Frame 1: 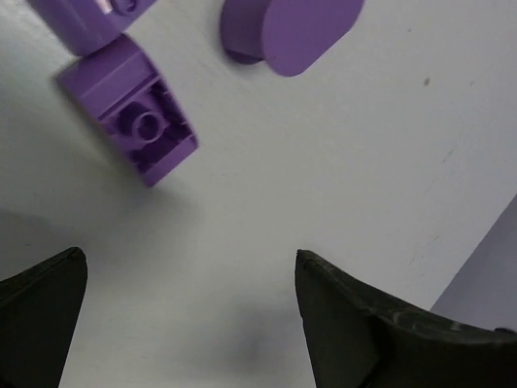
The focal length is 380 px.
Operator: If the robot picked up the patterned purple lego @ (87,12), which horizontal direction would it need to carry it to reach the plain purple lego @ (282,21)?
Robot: right
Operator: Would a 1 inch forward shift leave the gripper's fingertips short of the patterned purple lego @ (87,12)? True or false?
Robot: true
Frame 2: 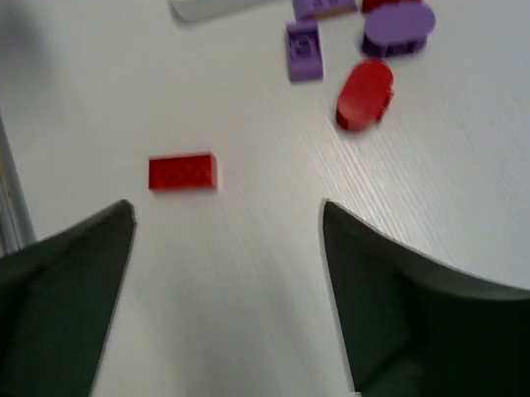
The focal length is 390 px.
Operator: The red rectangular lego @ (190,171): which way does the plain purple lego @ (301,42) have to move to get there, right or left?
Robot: left
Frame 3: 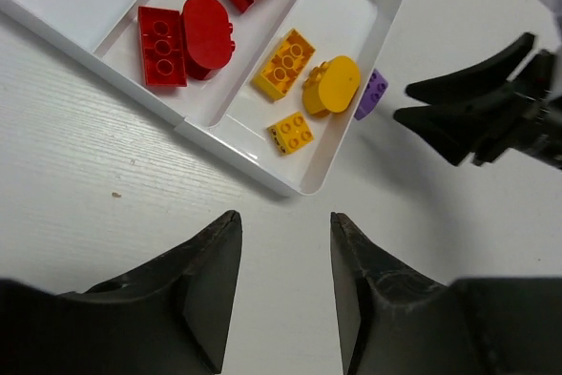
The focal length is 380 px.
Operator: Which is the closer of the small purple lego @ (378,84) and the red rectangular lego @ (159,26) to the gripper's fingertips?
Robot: the red rectangular lego
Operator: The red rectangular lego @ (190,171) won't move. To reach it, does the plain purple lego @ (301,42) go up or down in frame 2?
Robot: down
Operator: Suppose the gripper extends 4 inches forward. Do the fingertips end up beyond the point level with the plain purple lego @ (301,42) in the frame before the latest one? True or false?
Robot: false
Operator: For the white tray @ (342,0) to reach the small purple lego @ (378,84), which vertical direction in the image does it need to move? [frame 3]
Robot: down
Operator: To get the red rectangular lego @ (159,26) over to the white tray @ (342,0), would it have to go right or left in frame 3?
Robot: right
